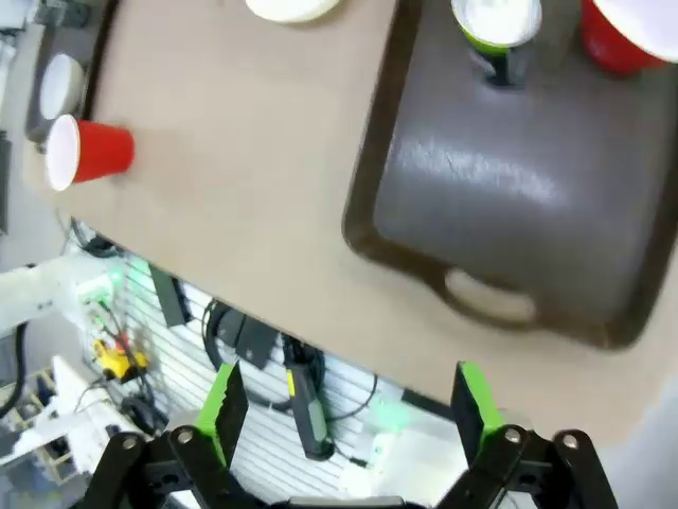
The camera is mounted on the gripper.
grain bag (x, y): not visible
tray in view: 1
